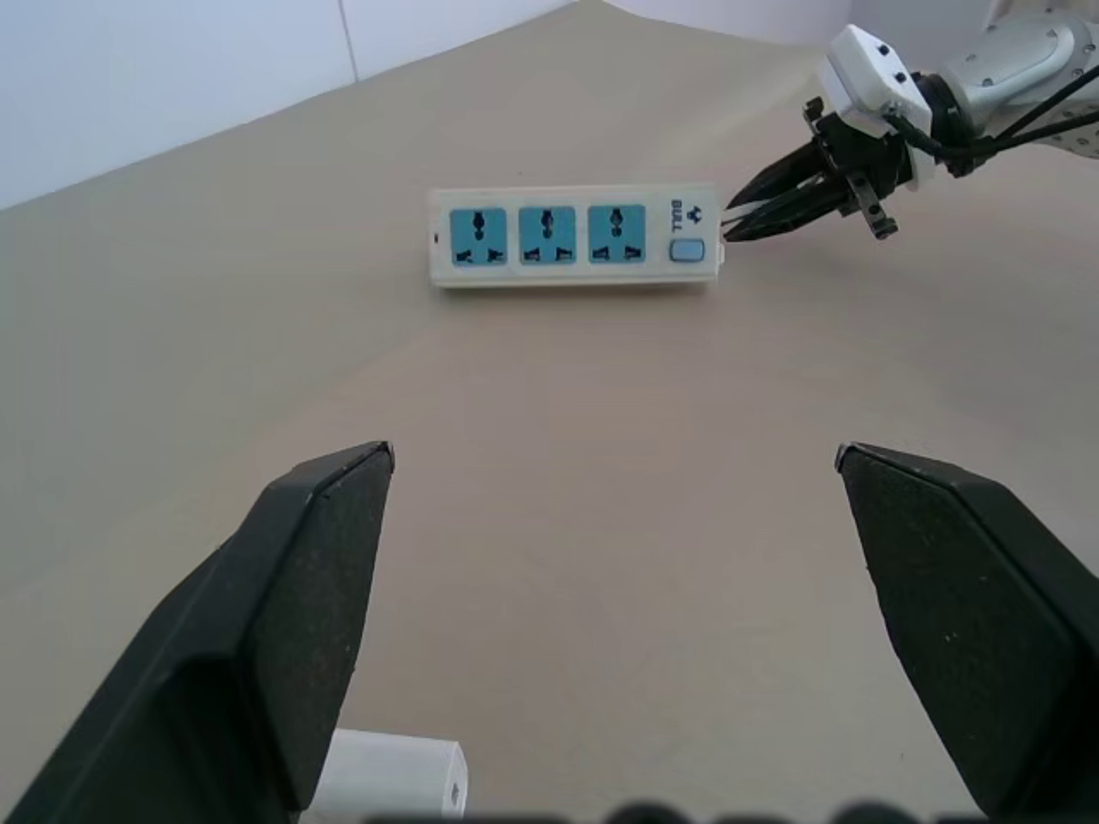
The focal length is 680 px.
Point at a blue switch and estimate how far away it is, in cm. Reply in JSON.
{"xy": [684, 249], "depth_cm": 38.8}
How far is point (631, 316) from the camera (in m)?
0.382
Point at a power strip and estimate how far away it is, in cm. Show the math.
Pixel: (552, 236)
Edge pixels: (429, 239), (718, 232)
Apparent size = √((718 - 429)² + (239 - 232)²) = 289 px
Actual size ≈ 16.4 cm
Distance = focal length · actual size / apparent size = 680 · 16.4 / 289 = 38.6 cm
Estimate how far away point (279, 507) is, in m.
0.074
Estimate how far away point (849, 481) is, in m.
0.102
